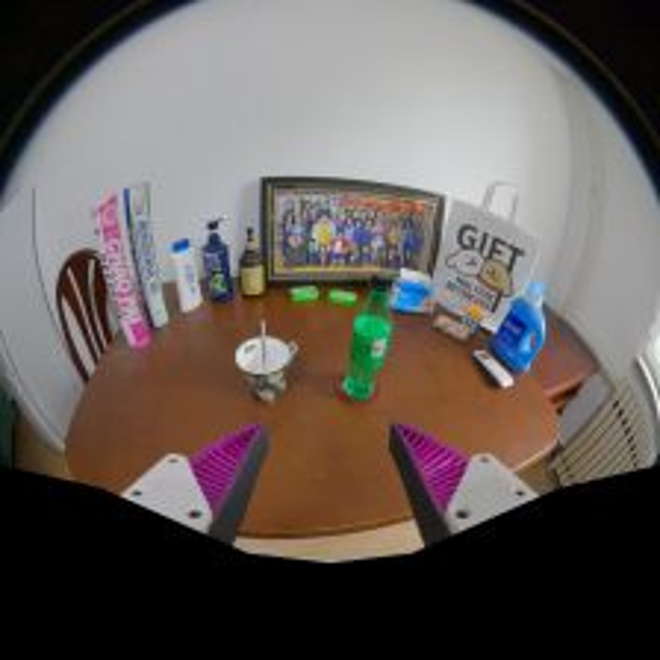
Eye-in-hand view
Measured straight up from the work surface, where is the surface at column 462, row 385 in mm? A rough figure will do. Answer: 0 millimetres.
